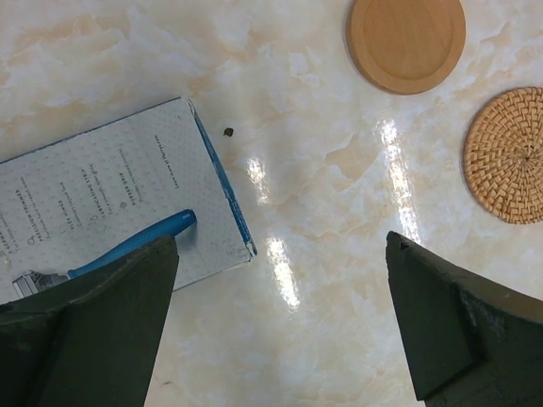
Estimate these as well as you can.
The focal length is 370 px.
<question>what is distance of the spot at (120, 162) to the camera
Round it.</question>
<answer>Approx. 9 inches.</answer>
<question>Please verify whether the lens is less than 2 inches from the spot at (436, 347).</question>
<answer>No.</answer>
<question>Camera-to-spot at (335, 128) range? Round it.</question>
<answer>Approx. 11 inches.</answer>
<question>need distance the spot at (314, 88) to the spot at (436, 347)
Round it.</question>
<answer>Approx. 8 inches.</answer>
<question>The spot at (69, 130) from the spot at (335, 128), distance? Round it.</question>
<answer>Approx. 7 inches.</answer>
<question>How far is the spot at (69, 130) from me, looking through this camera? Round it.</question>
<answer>Approx. 10 inches.</answer>
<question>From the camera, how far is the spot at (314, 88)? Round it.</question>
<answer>Approx. 10 inches.</answer>
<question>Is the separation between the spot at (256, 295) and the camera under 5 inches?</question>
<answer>No.</answer>
